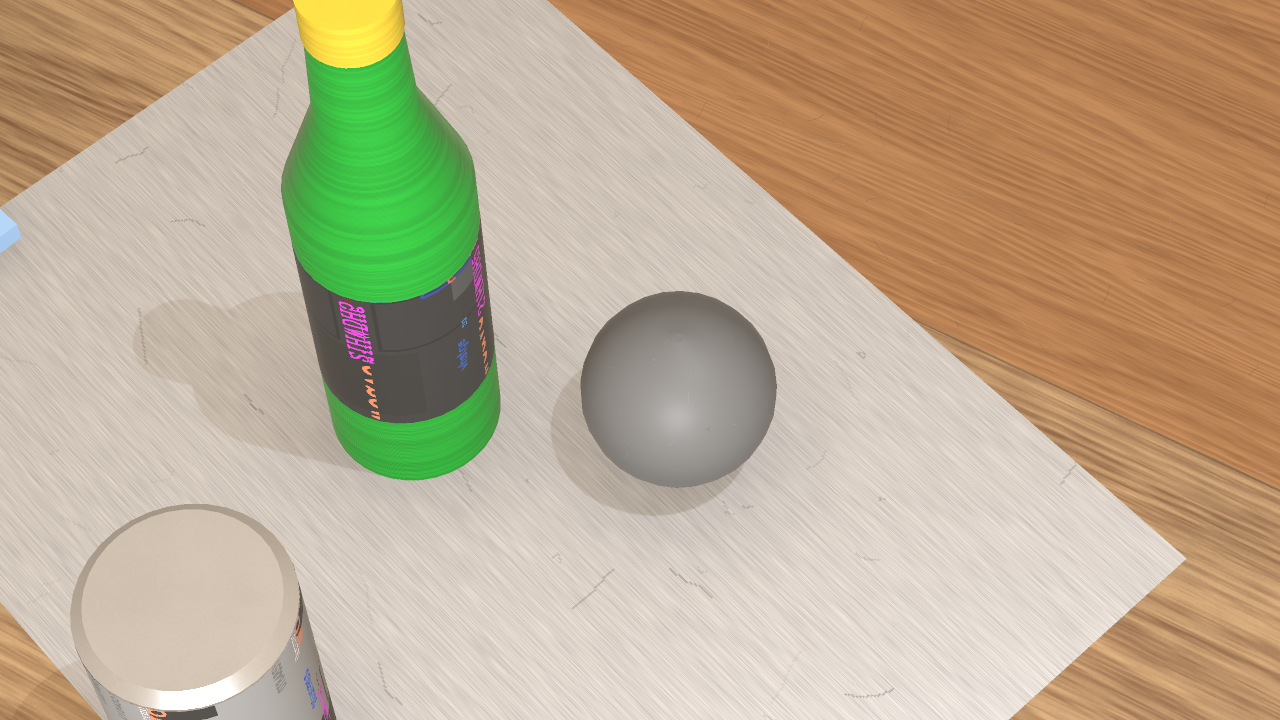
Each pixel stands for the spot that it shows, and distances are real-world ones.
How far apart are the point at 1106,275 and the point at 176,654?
1412mm

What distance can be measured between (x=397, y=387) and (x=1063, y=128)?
4.454 ft

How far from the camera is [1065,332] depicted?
6.656 ft

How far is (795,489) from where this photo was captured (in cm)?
90.6

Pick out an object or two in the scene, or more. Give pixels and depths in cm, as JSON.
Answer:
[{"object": "bottle", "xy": [389, 250], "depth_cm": 79.0}]

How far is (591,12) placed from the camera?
7.210ft

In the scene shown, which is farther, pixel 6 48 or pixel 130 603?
pixel 6 48

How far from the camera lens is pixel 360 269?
79.6 centimetres

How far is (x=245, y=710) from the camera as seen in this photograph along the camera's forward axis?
2.464 ft

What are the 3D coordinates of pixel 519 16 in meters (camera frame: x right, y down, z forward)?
(-0.047, -0.133, 1.016)

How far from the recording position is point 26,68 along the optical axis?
1005mm

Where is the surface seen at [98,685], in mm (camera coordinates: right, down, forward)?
(-154, 93, 746)

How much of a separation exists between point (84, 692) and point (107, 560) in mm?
127

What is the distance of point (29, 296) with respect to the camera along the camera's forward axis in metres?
0.951

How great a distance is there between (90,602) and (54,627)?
0.453 ft

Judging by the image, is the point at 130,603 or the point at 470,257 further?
the point at 470,257

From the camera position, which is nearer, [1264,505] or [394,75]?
[394,75]

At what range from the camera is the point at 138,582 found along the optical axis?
0.754 m
